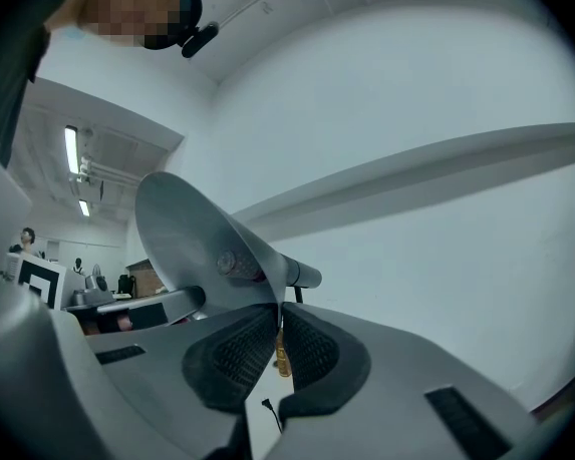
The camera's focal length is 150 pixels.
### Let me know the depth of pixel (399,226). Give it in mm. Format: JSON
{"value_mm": 477}

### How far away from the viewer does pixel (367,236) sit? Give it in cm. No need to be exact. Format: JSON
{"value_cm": 53}

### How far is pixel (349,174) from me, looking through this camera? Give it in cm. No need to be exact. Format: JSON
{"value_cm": 49}

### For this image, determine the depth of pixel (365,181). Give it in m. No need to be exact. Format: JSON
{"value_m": 0.55}

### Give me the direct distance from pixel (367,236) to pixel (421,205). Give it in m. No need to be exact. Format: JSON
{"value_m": 0.23}

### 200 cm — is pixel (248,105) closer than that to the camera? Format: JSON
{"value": true}

